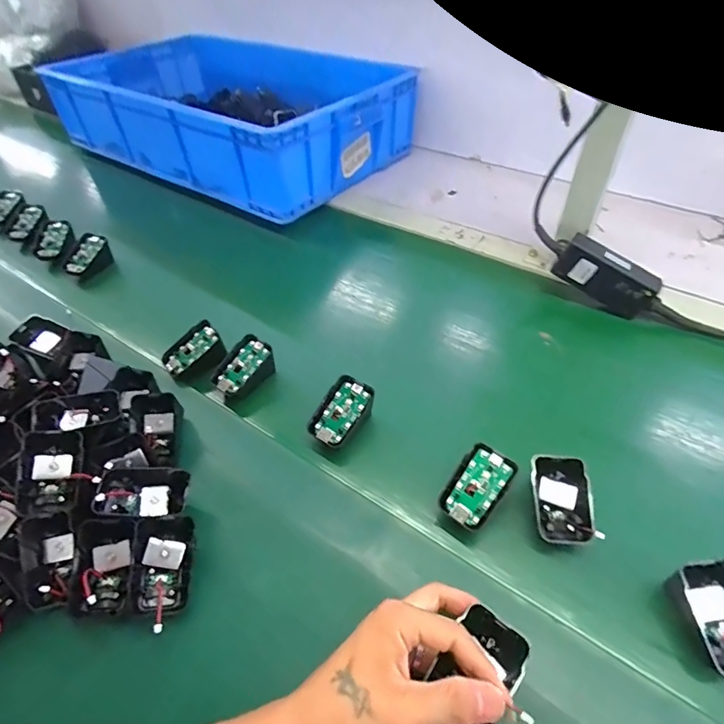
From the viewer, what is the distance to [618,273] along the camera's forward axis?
53.6 centimetres

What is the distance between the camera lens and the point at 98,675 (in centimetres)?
31.5

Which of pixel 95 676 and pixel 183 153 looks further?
pixel 183 153

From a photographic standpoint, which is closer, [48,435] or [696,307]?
[48,435]

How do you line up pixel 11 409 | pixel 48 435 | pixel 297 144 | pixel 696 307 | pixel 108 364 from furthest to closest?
pixel 297 144 > pixel 696 307 > pixel 108 364 > pixel 11 409 > pixel 48 435

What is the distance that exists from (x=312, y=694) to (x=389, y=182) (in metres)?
0.78

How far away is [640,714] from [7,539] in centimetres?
49.1

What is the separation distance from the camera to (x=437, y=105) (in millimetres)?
868

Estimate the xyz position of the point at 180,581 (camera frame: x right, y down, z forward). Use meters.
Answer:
(-0.142, 0.172, 0.358)

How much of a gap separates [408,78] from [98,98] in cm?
56.7

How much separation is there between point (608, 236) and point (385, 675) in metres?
0.68

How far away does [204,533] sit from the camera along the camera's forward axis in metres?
0.37

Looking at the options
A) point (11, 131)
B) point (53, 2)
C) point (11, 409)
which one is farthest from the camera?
point (11, 131)

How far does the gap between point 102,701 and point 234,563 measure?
0.12 metres

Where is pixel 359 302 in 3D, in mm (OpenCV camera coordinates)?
(-3, -78, 596)

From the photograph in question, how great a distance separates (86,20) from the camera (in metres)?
1.39

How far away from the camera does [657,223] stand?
0.71 m

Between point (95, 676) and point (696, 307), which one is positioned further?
point (696, 307)

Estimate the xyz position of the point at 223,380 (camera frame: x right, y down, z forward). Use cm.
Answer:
(-14.9, 2.0, 49.3)

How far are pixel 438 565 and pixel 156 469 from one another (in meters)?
0.25

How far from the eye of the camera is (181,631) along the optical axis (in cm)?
35.0

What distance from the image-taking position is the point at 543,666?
1.032 feet

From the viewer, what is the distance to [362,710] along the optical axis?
24.3cm
